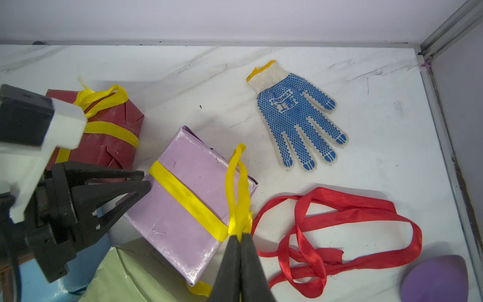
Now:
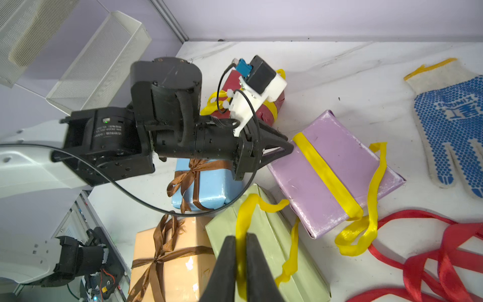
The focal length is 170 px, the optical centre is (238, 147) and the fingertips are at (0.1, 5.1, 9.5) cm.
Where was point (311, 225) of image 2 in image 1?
[186, 272]
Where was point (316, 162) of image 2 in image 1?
[179, 192]
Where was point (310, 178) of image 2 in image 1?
[175, 214]
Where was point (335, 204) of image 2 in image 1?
[206, 234]
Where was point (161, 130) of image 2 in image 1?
out of view
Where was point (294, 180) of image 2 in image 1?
[159, 224]
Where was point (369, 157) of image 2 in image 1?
[226, 169]
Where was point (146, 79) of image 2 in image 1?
out of view
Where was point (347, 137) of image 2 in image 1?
[204, 154]
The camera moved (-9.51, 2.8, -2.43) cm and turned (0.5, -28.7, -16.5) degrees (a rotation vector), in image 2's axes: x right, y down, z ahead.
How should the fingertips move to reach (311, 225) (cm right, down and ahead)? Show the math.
Same point in image 1: (186, 272)
Lens distortion: small
With the camera's turn undone = (186, 272) rotated by (-0.5, 28.7, 16.5) degrees = (240, 259)
Parallax in x = 240 − 311 = -71 px
Pixels from centre = 240 − 238 = 2 px
Depth = (focal length × move right − pixels from centre × move ahead) / parallax = (170 × (-9.51) − 2 × (-2.43)) / (-71) = (-1616.7 − (-4.86)) / (-71) = -1611.84 / (-71) = 22.7 cm
Right of the camera ≈ 9.8 cm
Down from the camera ≈ 9.8 cm
From the fingertips = (right, down, depth) − fingertips = (9.8, 9.8, 22.7) − (0.1, 5.1, 9.5) = (9.7, 4.7, 13.2) cm
Would the fingertips close on that exact spot? no
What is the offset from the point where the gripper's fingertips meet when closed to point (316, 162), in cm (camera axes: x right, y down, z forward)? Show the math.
Same point in image 1: (179, 192)
Lens distortion: small
With the camera's turn undone = (179, 192) rotated by (-0.5, 28.7, 16.5) degrees = (255, 185)
Parallax in x = 255 − 316 = -61 px
Pixels from centre = 255 − 238 = 17 px
Depth = (focal length × move right − pixels from centre × move ahead) / parallax = (170 × (-9.51) − 17 × (-2.43)) / (-61) = (-1616.7 − (-41.31)) / (-61) = -1575.39 / (-61) = 25.8 cm
Right of the camera ≈ 11.9 cm
Down from the camera ≈ 2.1 cm
From the fingertips = (right, down, depth) − fingertips = (11.9, 2.1, 25.8) − (0.1, 5.1, 9.5) = (11.8, -3.0, 16.3) cm
Would the fingertips close on that exact spot? no
